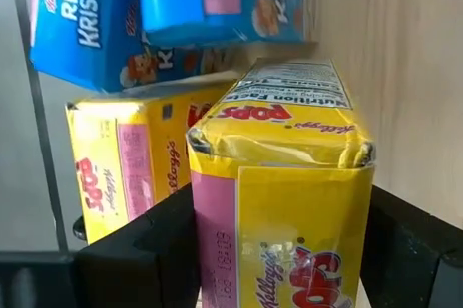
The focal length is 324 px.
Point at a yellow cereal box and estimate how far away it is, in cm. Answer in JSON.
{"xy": [278, 141], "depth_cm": 6.8}
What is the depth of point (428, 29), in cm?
22.3
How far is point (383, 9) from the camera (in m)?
0.230
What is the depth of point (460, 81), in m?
0.224
